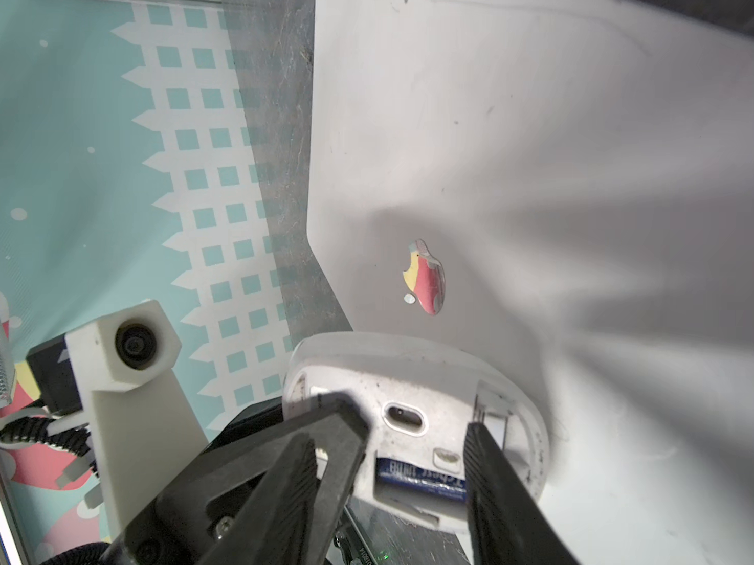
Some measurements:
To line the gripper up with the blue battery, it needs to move 0.1 inches to the right.
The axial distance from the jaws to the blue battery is 0.7 inches.
